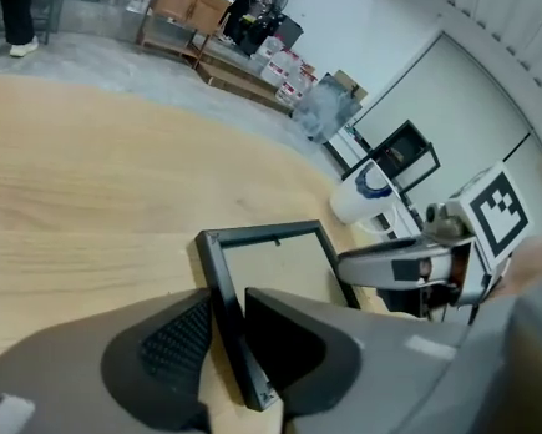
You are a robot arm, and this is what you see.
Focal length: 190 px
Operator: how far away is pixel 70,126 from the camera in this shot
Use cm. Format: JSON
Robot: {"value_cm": 8.3}
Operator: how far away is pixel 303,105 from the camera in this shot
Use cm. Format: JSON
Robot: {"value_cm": 246.2}
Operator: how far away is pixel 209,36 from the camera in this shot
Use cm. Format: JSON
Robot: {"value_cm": 125.6}
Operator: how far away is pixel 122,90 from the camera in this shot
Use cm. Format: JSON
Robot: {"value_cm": 72.8}
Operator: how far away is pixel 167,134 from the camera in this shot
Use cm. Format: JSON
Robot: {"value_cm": 15.4}
